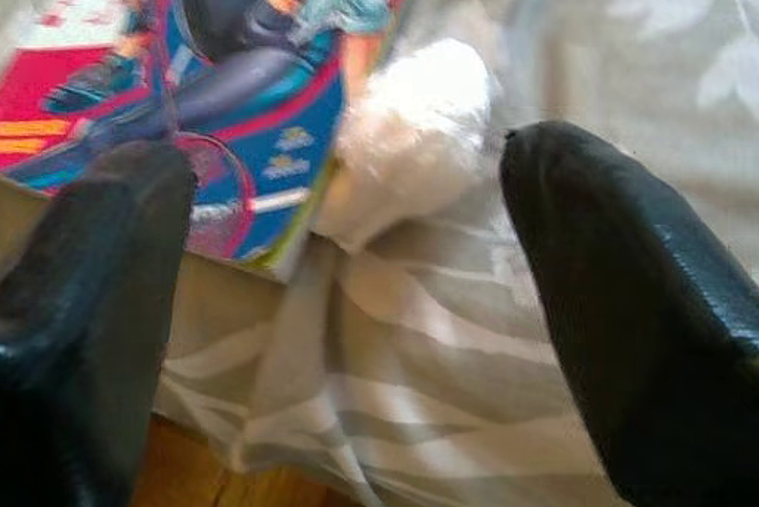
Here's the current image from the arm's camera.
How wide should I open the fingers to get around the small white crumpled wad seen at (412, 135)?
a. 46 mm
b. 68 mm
a
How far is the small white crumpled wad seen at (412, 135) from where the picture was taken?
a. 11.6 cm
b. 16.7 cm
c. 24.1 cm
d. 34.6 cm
b
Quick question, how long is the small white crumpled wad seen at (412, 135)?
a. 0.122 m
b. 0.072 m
b
